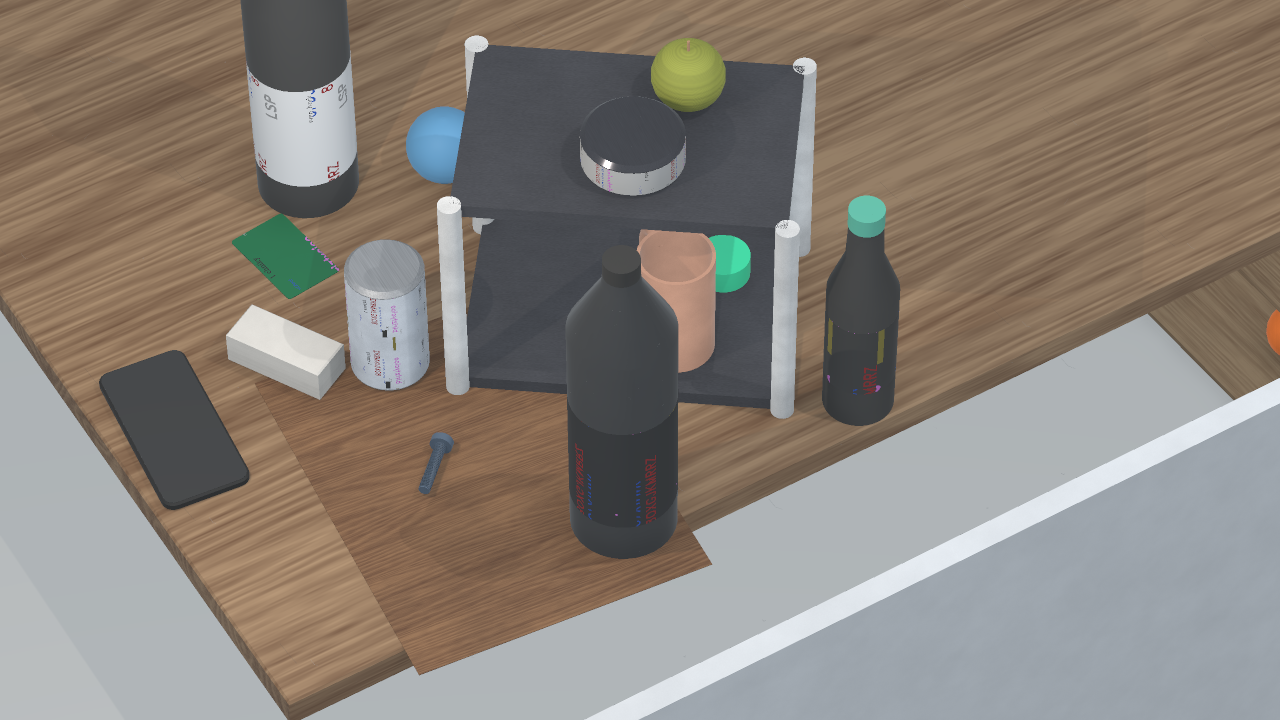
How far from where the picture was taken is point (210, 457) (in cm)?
387.5

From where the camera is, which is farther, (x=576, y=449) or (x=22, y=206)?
(x=22, y=206)

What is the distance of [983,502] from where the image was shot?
4884 millimetres

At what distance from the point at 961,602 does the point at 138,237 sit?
947 millimetres

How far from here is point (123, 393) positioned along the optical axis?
3.921 metres

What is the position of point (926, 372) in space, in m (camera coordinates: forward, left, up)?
(3.944, -0.240, -0.010)

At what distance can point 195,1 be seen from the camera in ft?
13.902

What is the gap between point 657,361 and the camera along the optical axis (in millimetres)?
3645

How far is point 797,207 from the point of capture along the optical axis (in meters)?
3.984

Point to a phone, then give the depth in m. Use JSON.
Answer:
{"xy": [174, 429], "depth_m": 3.895}

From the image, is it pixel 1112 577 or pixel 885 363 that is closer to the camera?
pixel 1112 577

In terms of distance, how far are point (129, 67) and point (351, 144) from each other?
0.265 meters

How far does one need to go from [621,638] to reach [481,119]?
1.058 meters

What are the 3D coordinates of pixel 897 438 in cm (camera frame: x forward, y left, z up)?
(494.1, -27.0, -8.2)

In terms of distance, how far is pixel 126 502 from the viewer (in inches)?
192.43

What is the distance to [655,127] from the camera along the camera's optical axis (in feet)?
12.386

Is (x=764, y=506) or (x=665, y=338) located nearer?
(x=665, y=338)

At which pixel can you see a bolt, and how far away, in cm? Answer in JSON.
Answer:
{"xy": [439, 449], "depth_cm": 387.1}

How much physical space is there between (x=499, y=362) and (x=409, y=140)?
241mm
